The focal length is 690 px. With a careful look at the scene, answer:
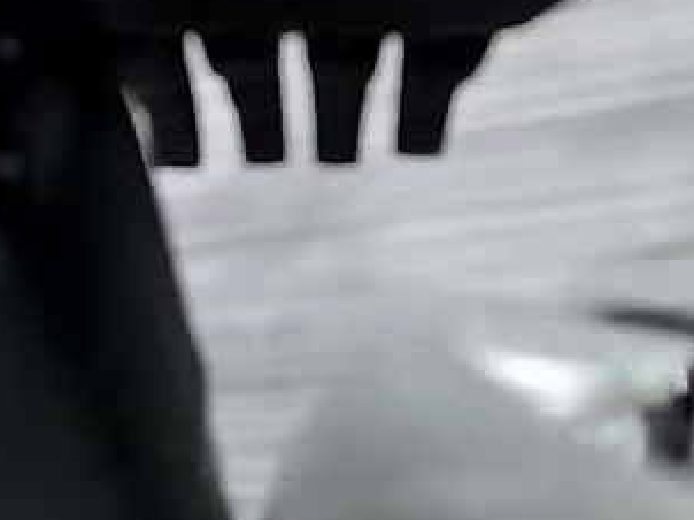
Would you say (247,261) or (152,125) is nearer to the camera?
(152,125)

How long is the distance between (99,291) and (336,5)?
36mm

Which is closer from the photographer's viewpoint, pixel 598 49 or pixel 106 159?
pixel 106 159

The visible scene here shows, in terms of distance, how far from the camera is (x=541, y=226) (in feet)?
2.032

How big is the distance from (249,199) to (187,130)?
1.857ft

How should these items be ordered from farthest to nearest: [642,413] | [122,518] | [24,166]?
[642,413]
[122,518]
[24,166]

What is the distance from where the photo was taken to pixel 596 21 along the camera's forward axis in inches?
24.24

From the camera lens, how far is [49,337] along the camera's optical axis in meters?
0.067

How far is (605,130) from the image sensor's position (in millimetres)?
612

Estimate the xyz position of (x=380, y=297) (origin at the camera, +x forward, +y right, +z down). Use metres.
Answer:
(0.648, 0.030, 0.033)

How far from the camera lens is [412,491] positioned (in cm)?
14.9

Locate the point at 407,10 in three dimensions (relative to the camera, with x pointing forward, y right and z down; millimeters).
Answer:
(67, 6, -25)

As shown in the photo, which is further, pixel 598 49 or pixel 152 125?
pixel 598 49

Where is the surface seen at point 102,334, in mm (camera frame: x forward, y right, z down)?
(71, -25, 7)

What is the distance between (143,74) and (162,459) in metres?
0.052

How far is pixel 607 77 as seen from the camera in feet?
2.010

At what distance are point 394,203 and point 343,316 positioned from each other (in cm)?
11.5

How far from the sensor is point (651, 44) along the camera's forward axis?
0.606 metres

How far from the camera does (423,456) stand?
0.540 feet

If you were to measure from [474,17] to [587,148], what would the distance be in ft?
1.912

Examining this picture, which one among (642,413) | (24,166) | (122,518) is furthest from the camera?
(642,413)

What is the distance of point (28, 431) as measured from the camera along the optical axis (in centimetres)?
7.2

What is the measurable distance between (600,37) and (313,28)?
0.620 meters
